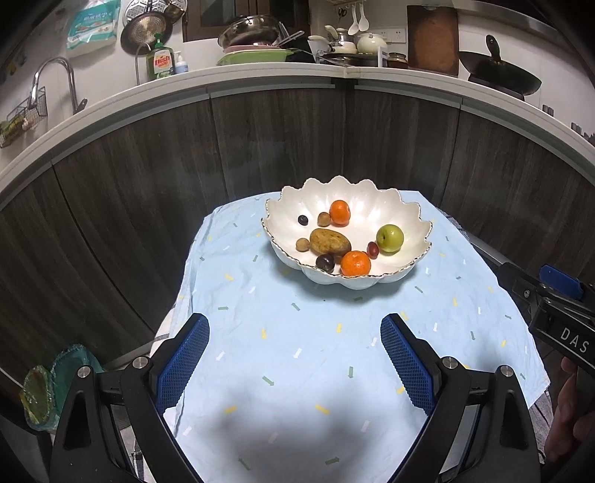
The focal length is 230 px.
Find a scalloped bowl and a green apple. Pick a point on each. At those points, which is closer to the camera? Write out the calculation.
Scalloped bowl: pixel (375, 207), depth ≈ 44.0 cm
Green apple: pixel (389, 237), depth ≈ 34.7 cm
Compare the depths: 34.7 < 44.0
Closer: green apple
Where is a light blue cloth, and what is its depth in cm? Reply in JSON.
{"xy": [282, 327], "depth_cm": 28.2}
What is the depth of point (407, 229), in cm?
37.8
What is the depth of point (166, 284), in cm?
58.7
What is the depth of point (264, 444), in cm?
16.8
